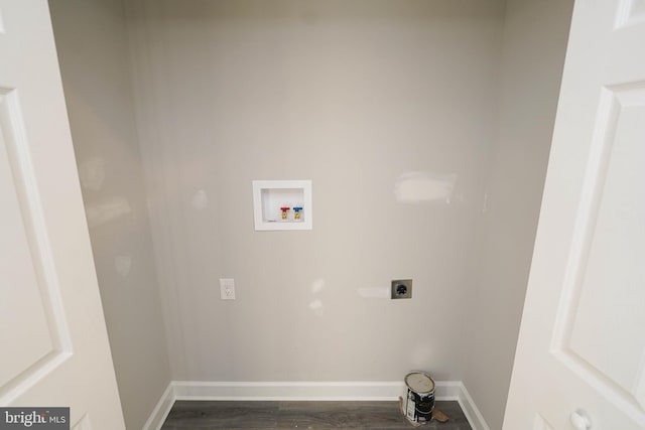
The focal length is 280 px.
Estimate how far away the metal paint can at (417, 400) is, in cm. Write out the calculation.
Edge pixels: (420, 371), (417, 423)
Real size ≈ 29.4 cm
Size in the image = √((420 - 417)² + (423 - 371)²) = 52 px
Depth = focal length × real size / size in the image = 280 × 29.4 / 52 = 158.3 cm
